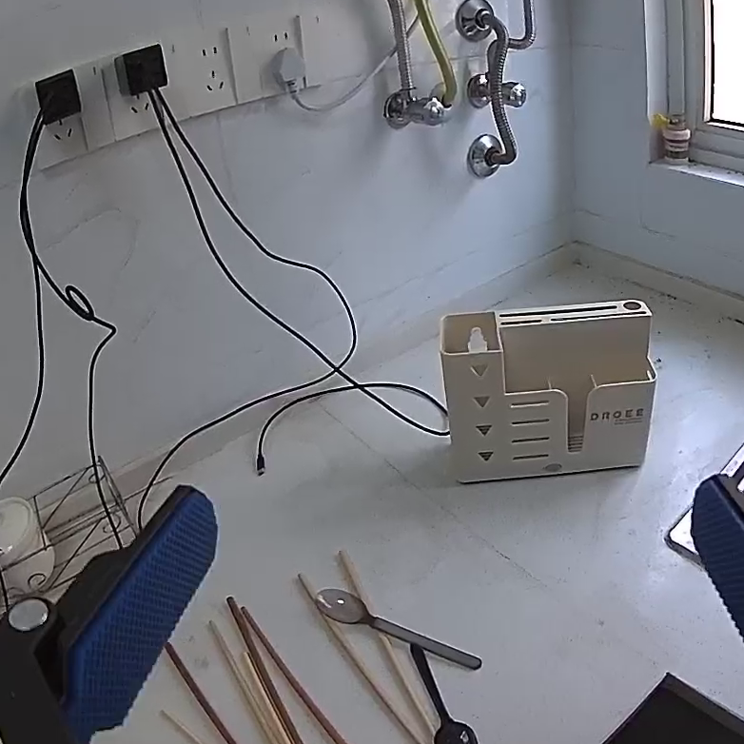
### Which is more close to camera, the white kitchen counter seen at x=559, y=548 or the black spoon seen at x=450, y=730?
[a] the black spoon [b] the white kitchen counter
[a]

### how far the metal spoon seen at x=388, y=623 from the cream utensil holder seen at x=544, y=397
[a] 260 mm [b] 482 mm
[a]

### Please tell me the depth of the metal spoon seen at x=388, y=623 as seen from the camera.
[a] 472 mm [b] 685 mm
[a]

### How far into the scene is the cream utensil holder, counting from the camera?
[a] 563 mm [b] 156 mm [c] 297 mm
[a]

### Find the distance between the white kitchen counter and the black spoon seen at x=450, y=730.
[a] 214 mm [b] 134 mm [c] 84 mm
[a]

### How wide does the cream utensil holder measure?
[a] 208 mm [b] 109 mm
[a]

